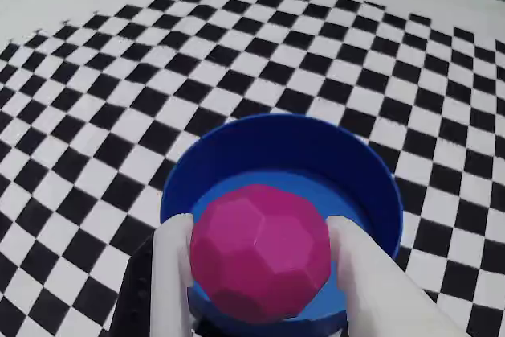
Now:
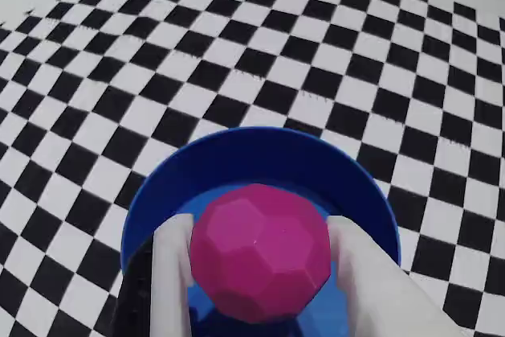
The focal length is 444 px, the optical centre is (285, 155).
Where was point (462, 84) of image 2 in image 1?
[459, 95]
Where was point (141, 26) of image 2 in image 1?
[174, 39]
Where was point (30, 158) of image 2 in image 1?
[68, 145]
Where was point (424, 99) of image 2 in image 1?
[424, 106]
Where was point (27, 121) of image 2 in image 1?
[66, 113]
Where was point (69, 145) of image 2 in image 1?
[107, 134]
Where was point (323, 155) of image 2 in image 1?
[336, 141]
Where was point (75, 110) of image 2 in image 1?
[113, 106]
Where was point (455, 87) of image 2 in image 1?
[453, 97]
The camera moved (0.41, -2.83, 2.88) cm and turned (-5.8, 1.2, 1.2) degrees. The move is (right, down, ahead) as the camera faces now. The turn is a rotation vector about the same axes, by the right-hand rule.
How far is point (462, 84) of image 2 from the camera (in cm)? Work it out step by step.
Match in image 1: (459, 95)
Lens distortion: too large to triangulate
Depth by eye ≈ 25.1 cm
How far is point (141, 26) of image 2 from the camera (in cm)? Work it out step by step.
Match in image 1: (174, 39)
Lens distortion: too large to triangulate
Depth by eye ≈ 25.8 cm
